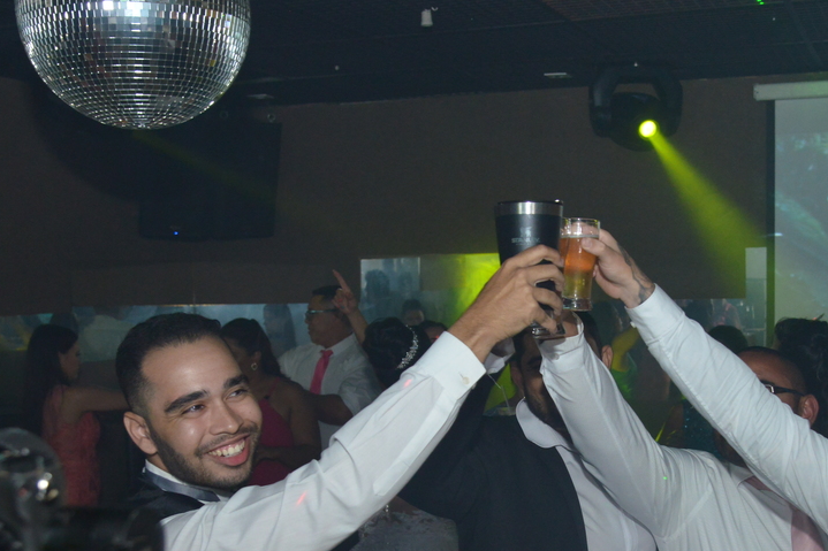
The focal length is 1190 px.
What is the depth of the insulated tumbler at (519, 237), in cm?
153.5
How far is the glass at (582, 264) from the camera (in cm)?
156.0
